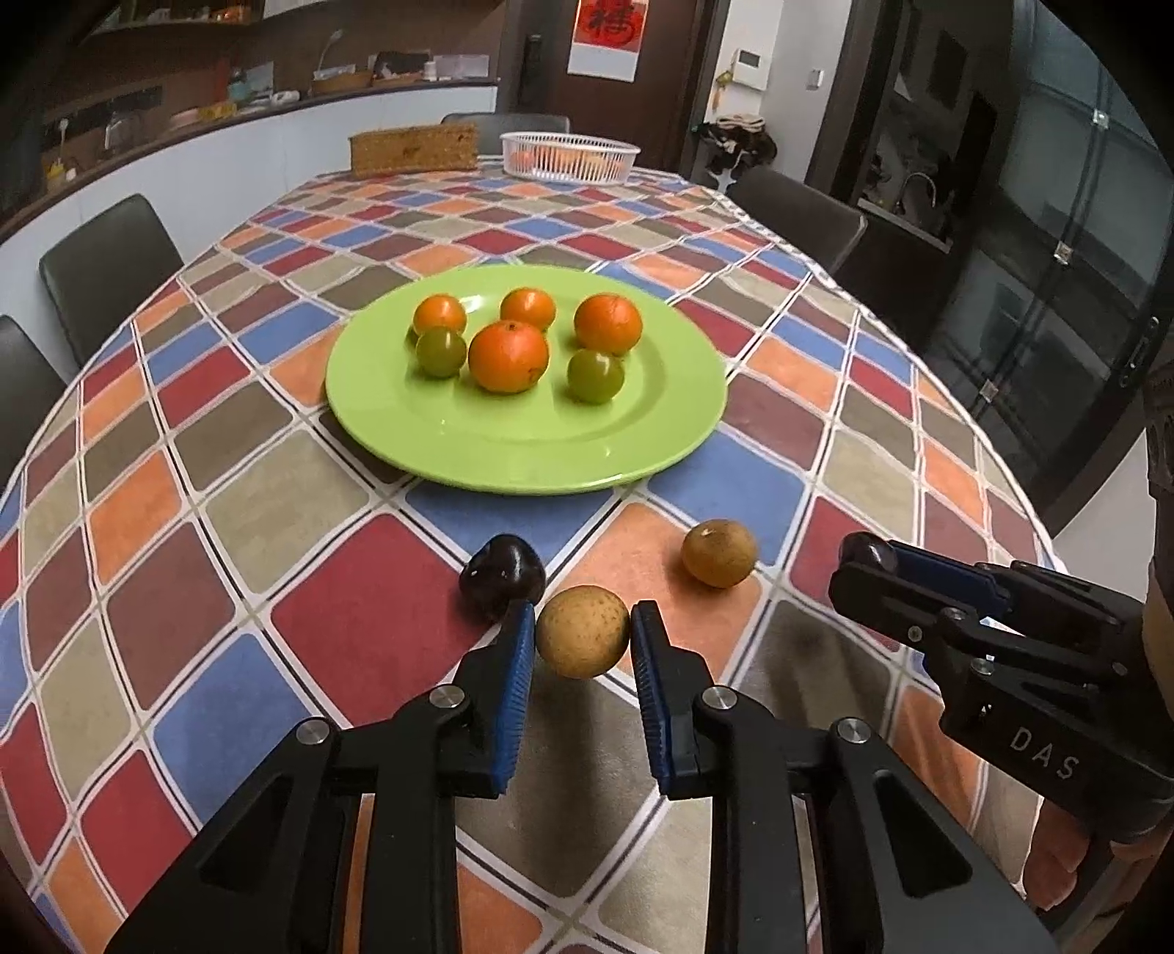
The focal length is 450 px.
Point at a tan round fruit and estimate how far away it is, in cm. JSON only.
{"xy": [584, 641], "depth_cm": 11.5}
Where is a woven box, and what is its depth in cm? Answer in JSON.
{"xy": [413, 149], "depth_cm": 61.5}
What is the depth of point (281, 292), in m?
0.298
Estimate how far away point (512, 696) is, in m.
0.087
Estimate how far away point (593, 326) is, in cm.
24.1
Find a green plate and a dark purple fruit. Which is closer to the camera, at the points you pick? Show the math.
Green plate: pixel (514, 448), depth ≈ 18.8 cm
Dark purple fruit: pixel (501, 577), depth ≈ 14.0 cm
Compare the depths: 14.0 < 18.8
Closer: dark purple fruit
